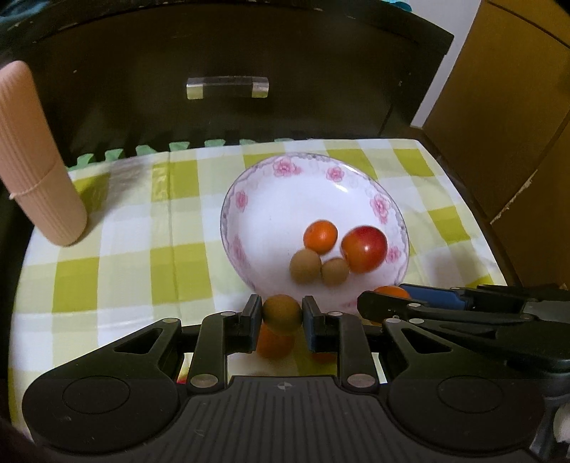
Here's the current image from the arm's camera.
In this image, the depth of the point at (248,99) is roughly 0.28 m.
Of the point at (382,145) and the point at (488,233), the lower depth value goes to the point at (382,145).
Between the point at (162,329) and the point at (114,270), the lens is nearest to the point at (162,329).
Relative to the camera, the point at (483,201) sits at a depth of 0.63 m.
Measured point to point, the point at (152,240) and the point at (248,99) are 0.19 m apart.
